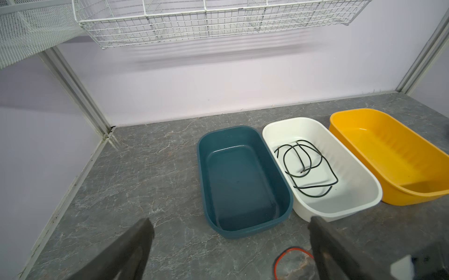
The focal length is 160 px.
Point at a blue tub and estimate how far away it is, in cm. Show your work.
Location: (245, 190)
Opposite edges: (230, 127), (255, 233)
Size in the image = sqrt((255 - 230)^2 + (233 - 127)^2) = 109 px
Physical size: about 24.8 cm
Depth = focal length * physical size / size in the image = 160 * 24.8 / 109 = 36.4 cm
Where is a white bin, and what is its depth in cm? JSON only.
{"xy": [354, 194], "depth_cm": 33.2}
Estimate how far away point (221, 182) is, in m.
0.38
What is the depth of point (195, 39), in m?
0.47
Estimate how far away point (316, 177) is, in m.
0.38
